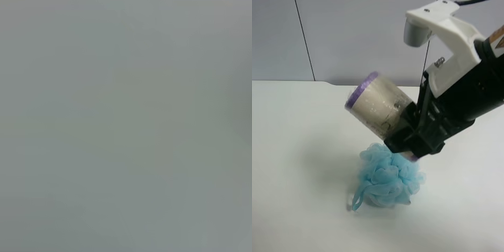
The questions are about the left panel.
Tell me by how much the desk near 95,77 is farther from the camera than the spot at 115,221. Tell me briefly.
Roughly 5.8 cm farther from the camera.
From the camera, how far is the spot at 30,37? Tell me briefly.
About 45.2 cm from the camera.
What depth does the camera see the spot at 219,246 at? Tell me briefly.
The spot at 219,246 sits about 37.7 cm away.
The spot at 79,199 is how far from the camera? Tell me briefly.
I'd estimate 38.5 cm.
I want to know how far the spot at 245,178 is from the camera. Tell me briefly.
That's 40.4 cm.
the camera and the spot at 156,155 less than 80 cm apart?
yes
